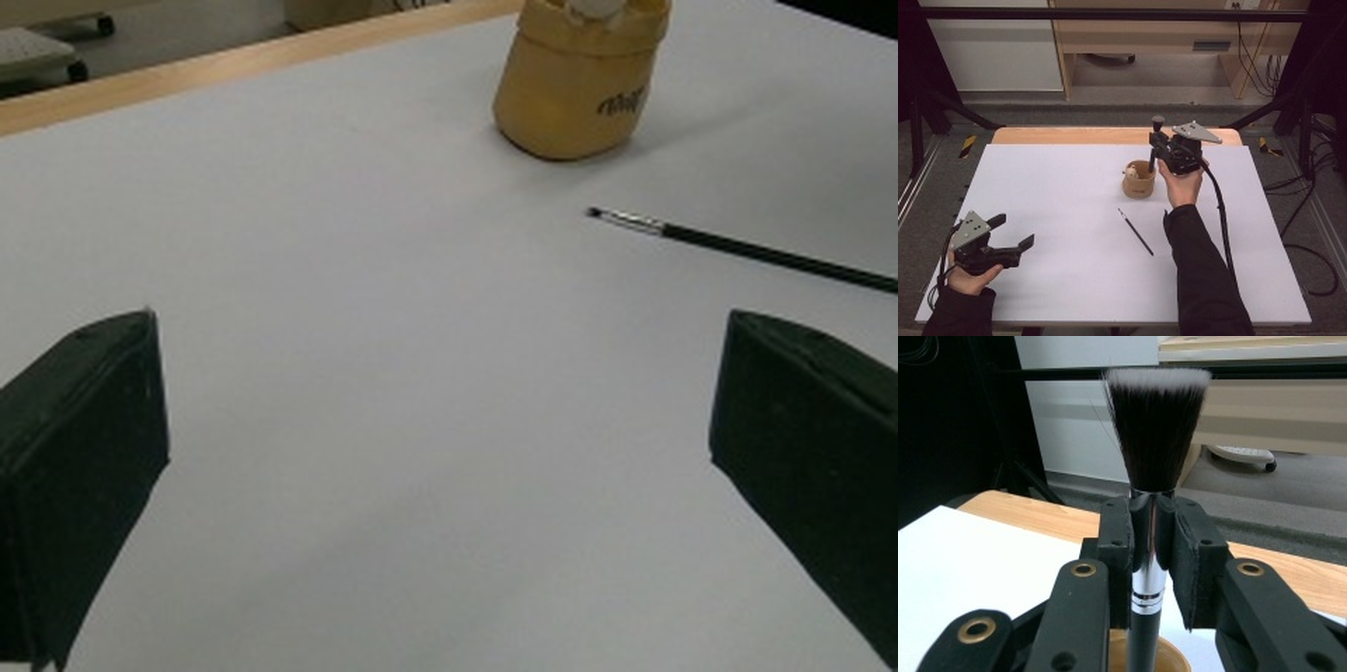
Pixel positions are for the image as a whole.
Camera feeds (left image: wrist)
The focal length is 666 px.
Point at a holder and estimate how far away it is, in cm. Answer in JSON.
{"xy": [579, 65], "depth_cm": 33.4}
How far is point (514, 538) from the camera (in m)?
0.20
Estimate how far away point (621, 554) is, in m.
0.20
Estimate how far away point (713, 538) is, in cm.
20.6
